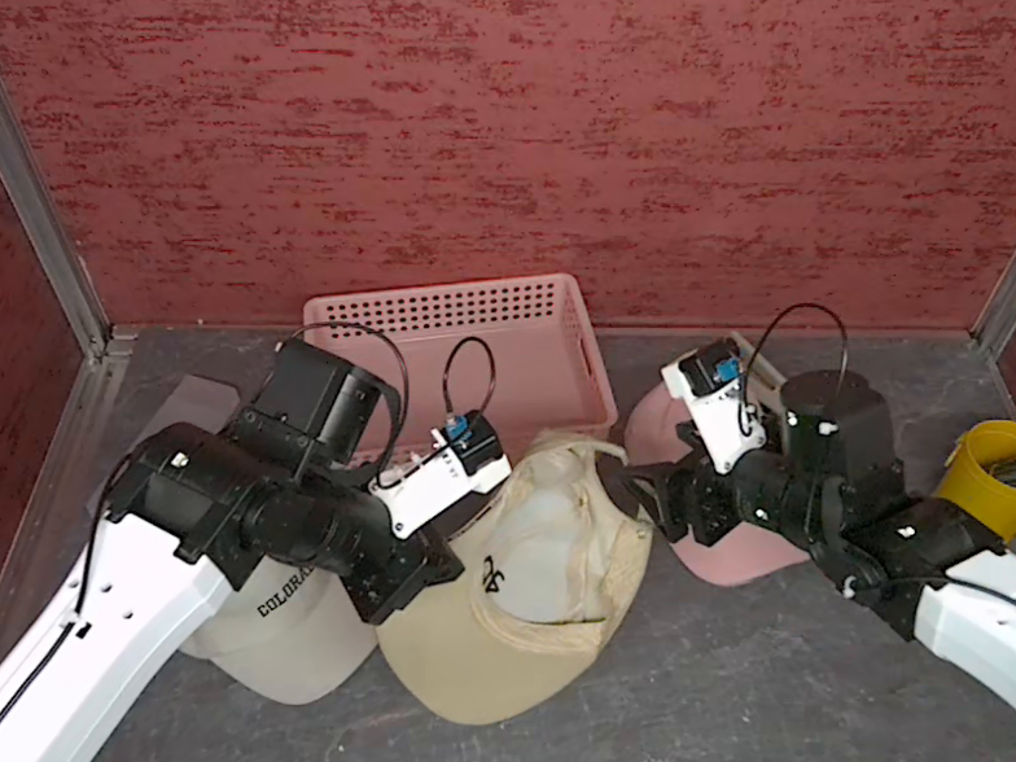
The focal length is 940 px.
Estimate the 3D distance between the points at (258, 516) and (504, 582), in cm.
35.5
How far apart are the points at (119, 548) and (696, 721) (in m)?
0.626
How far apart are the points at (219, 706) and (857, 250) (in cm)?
91.1
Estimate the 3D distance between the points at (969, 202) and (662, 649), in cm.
65.2
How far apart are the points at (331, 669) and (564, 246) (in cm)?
57.5
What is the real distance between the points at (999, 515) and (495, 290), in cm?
62.3
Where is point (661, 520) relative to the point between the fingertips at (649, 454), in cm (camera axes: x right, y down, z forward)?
-0.2, 4.9, -7.3
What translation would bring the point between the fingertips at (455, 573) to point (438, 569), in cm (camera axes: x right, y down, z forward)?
-0.6, -1.8, -9.5
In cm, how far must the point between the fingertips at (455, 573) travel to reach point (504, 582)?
9.9
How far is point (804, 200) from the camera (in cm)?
111.2
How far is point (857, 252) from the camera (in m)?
1.179
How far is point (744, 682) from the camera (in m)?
0.937
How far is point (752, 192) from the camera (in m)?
1.108
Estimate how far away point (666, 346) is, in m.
1.231
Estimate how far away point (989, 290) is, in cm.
122.5
